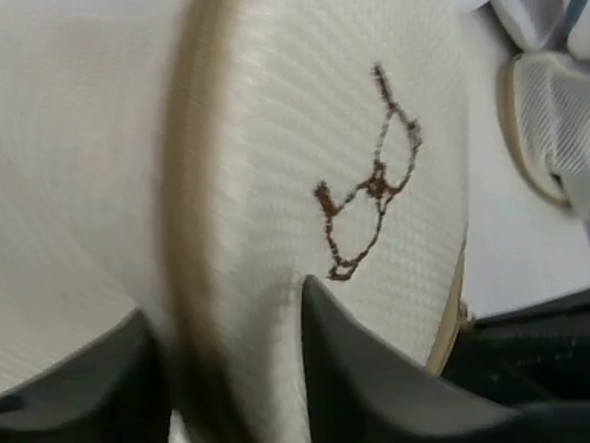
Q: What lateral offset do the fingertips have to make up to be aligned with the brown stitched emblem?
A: 0.039m to the right
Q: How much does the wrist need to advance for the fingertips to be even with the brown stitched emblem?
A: about 0.029m
